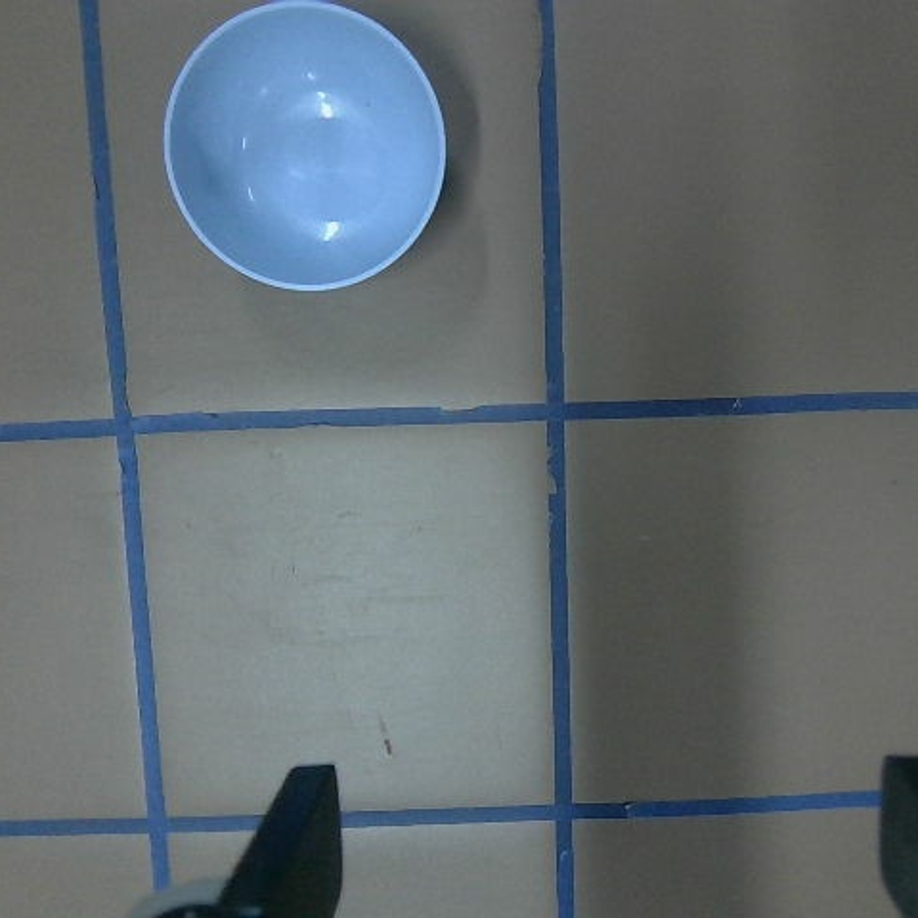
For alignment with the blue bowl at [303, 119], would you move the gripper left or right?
Left
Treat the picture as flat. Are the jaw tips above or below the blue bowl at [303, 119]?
Below
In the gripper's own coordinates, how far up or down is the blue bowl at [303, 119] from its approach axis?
202 mm up
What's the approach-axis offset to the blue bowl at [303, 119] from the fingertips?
Approx. 331 mm
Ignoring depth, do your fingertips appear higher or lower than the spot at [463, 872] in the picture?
Higher
